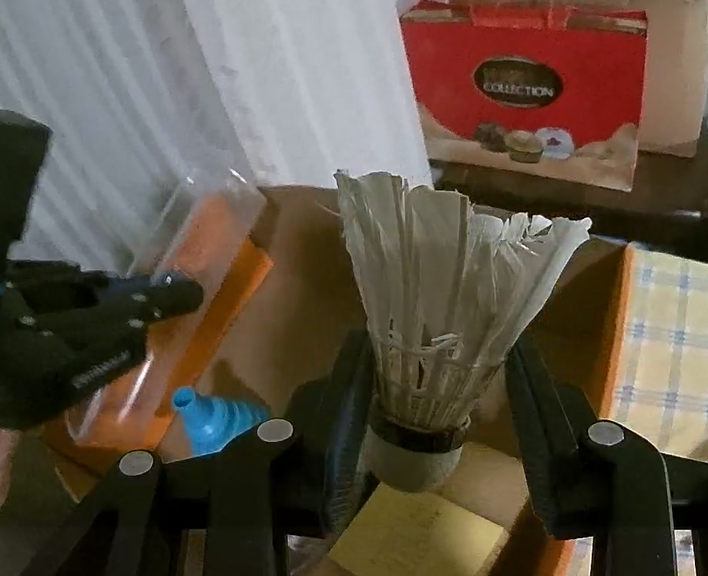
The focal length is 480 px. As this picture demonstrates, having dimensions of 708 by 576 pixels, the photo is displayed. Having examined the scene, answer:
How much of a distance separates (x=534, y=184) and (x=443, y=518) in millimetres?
553

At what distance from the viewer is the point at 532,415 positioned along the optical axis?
8.4 centimetres

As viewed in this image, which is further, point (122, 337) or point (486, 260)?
point (122, 337)

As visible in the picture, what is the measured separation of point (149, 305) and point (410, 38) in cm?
49.0

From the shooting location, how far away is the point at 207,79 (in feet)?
1.130

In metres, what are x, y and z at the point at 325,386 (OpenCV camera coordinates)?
(-0.006, 0.021, 0.098)

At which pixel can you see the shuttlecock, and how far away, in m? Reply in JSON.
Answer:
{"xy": [451, 294], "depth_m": 0.102}

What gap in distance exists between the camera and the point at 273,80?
0.365m

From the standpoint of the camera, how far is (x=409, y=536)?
0.572ft

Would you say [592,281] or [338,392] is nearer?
[338,392]

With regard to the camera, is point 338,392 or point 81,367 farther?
point 81,367

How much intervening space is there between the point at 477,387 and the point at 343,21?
0.417 m

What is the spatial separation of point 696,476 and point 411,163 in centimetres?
54.2

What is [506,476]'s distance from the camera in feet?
0.585

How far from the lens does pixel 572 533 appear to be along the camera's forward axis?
6.6 centimetres

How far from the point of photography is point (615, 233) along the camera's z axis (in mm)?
592

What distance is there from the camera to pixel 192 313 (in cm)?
26.3

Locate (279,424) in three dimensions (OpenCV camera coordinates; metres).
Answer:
(-0.015, 0.026, 0.087)
